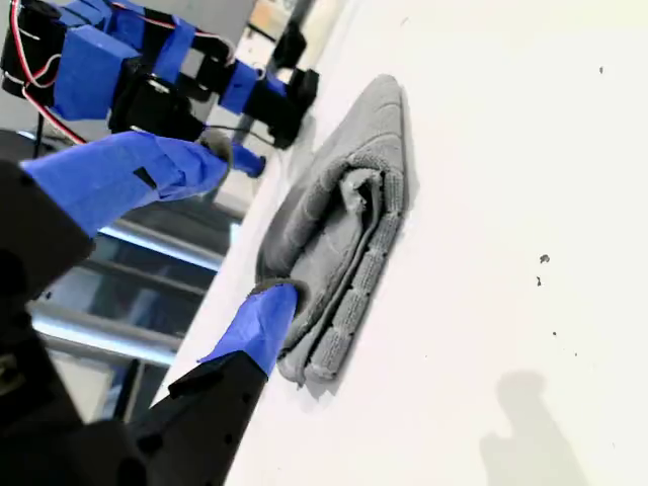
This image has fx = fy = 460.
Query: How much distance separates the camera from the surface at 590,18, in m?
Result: 0.185 metres
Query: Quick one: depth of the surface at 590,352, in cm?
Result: 13.5 centimetres
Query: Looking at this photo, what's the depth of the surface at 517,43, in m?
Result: 0.226 metres
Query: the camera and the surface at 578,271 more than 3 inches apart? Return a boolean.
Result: True
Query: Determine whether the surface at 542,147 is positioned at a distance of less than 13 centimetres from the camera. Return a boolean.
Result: False
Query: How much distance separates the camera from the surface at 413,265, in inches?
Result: 9.3 inches
